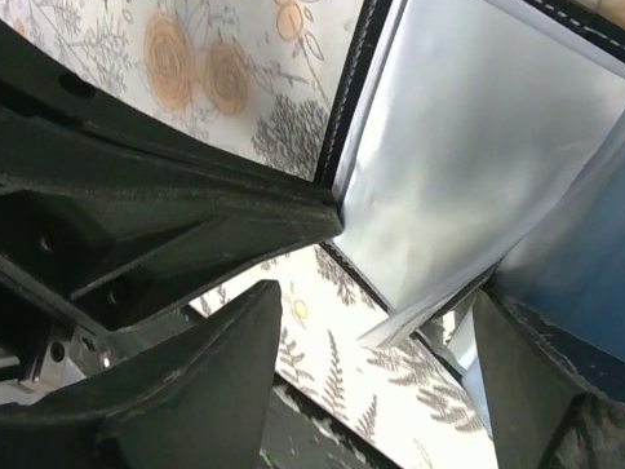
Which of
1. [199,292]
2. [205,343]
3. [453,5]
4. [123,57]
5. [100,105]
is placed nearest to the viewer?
[205,343]

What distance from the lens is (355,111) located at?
16.5 cm

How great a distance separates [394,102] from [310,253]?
7.0 cm

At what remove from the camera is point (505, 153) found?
12.9cm

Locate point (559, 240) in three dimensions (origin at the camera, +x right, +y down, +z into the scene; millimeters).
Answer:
(57, 1, 123)

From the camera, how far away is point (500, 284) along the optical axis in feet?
0.45

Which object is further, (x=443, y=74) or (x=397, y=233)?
(x=397, y=233)

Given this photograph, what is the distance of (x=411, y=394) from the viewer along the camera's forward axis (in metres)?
0.18

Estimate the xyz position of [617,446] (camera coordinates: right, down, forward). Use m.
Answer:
(0.033, 0.023, 0.057)

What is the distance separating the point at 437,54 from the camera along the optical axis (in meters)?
0.14

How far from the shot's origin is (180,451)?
0.08 m

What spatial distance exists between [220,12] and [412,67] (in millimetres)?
93

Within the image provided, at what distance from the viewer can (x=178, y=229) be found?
0.545 ft

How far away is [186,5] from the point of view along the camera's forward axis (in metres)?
0.22

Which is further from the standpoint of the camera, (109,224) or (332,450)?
(332,450)

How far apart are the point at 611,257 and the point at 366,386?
106 millimetres

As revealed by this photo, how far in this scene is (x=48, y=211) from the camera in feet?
0.52

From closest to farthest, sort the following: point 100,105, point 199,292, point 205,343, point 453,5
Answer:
point 205,343 → point 453,5 → point 100,105 → point 199,292

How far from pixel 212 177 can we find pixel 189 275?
4.0 centimetres

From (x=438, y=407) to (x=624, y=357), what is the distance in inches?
2.76

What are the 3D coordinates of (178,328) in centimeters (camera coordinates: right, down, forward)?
(-6.8, 4.8, 29.8)

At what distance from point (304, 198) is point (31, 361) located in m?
0.09

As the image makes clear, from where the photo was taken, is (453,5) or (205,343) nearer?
(205,343)
